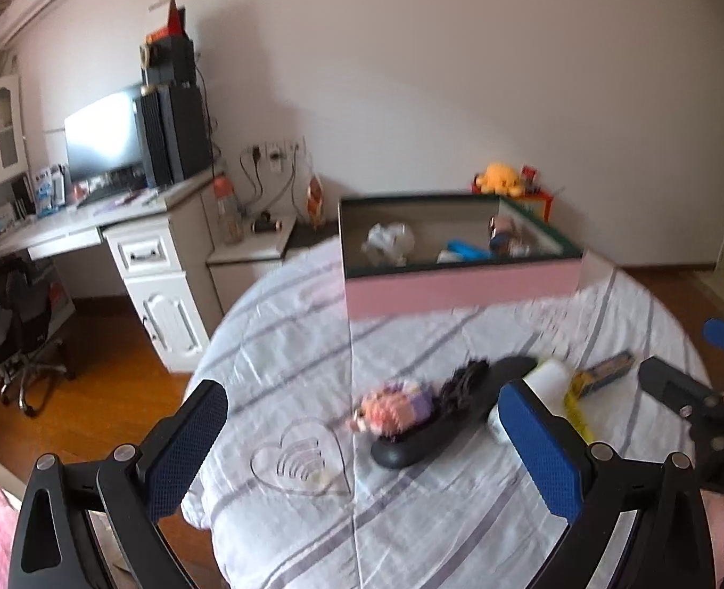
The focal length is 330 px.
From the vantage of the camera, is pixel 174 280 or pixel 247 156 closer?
pixel 174 280

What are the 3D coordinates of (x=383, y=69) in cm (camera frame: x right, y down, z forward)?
(8.7, -91.3, 110.5)

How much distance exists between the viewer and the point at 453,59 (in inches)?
42.49

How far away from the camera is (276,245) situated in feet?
3.846

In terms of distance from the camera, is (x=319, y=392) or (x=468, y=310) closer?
(x=319, y=392)

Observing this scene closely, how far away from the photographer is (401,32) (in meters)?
1.019

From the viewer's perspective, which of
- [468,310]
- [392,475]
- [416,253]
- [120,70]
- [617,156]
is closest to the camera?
[392,475]

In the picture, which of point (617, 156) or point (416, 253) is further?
point (617, 156)

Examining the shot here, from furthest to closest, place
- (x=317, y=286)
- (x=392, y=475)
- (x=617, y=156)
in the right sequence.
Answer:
1. (x=617, y=156)
2. (x=317, y=286)
3. (x=392, y=475)

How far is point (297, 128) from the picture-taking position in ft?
4.011

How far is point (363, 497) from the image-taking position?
0.578 feet

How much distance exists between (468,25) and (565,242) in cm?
126.7

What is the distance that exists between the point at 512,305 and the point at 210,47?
148.7 centimetres

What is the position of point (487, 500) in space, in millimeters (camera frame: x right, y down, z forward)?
(78, 129, 164)

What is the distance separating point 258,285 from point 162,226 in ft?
2.284

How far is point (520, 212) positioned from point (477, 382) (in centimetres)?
34.1

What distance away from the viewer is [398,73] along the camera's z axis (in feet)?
3.657

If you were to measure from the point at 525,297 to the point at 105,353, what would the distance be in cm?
182.1

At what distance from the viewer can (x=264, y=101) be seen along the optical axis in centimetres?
115.1

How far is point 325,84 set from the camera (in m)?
1.130

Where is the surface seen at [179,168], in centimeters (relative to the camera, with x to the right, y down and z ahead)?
(-64.7, -44.5, 97.3)

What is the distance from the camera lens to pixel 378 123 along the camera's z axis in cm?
122.9

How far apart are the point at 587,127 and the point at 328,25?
1.315 metres
